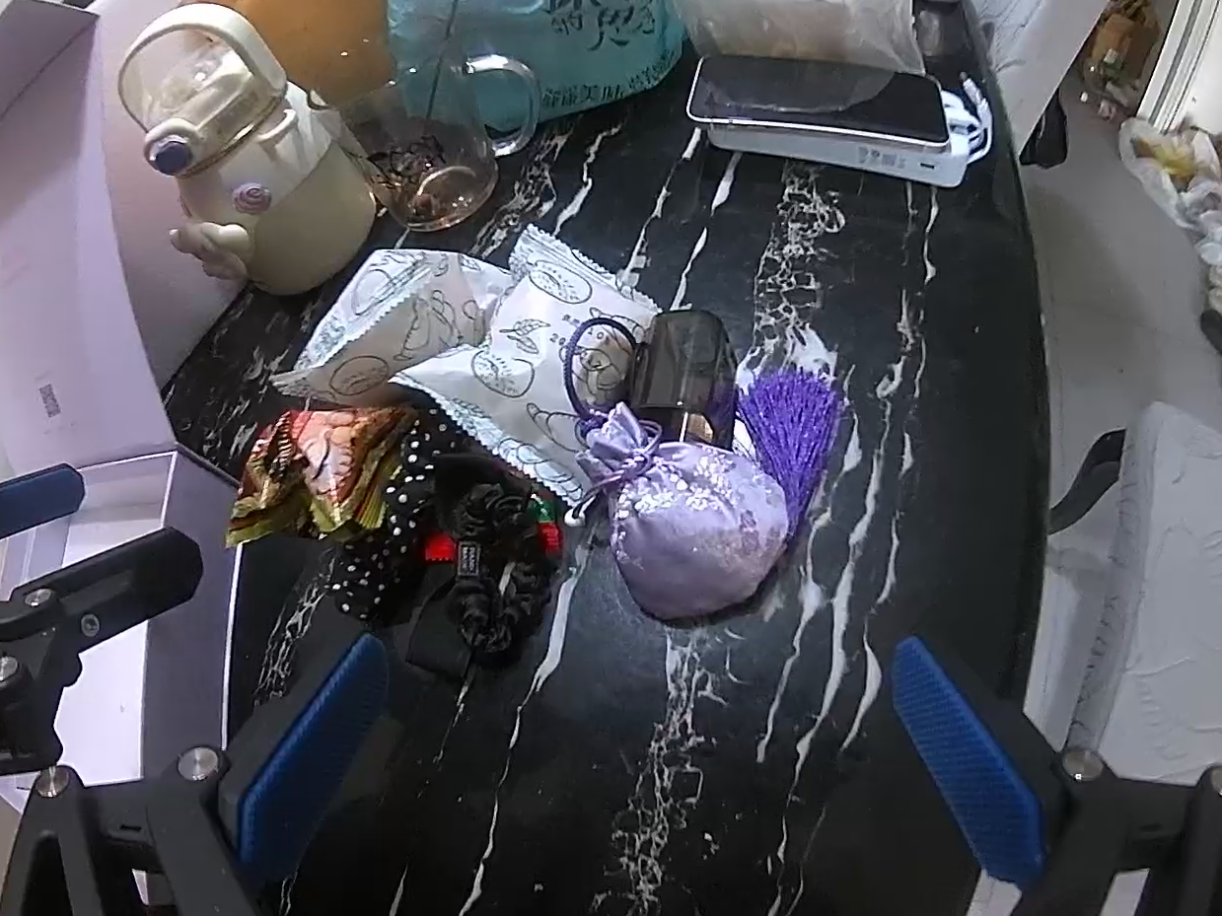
If a spotlight sweeping sideways lit the purple tassel first and then the black scrunchie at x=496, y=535, which way was it moving, right or left?
=> Left.
With image x growing to the right, if the target is the purple tassel and the gripper is at the black scrunchie, is the error (target x minus gripper x) positive or negative?
=> Positive.
